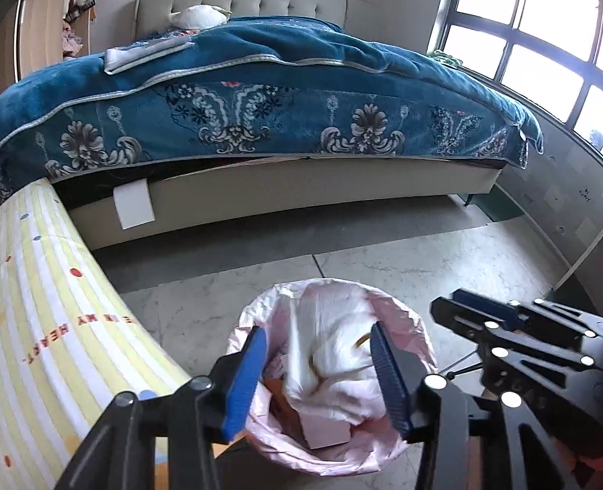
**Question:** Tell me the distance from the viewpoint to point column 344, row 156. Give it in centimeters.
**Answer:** 58.1 centimeters

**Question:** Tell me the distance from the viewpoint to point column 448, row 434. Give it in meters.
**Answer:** 0.047 meters

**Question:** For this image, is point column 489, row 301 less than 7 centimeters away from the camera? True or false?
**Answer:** false

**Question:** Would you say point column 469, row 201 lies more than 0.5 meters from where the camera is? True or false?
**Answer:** true

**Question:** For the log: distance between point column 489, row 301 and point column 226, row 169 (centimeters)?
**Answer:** 52.8 centimeters

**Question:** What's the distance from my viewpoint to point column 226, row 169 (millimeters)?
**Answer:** 540 millimeters

